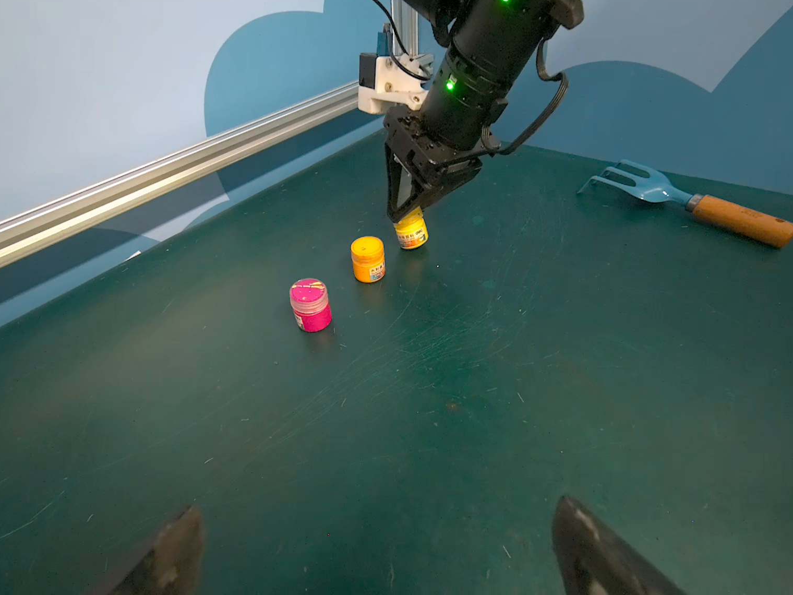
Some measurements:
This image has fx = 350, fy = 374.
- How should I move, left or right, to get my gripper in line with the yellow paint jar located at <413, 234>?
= right
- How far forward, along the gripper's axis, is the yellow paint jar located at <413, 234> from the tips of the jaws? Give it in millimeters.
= 305
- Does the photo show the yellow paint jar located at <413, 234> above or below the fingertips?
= above
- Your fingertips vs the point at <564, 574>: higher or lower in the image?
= higher
